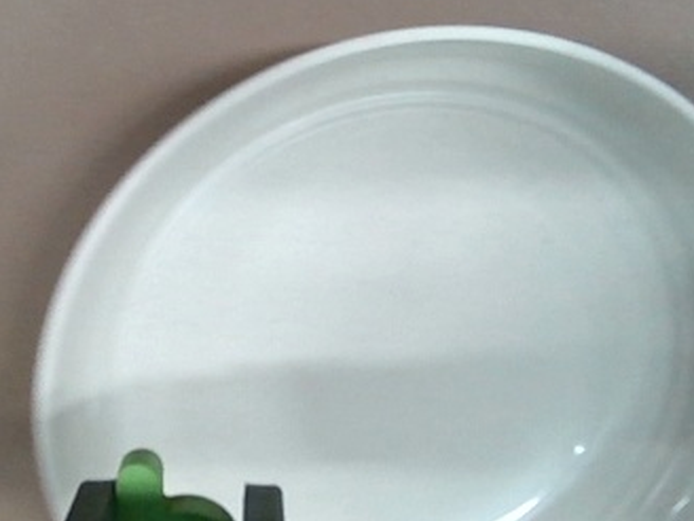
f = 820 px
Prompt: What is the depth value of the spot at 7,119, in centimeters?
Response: Approximately 19.5 cm

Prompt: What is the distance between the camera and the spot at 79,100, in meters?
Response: Approximately 0.197 m

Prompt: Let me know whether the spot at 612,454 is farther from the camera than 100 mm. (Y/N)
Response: Y

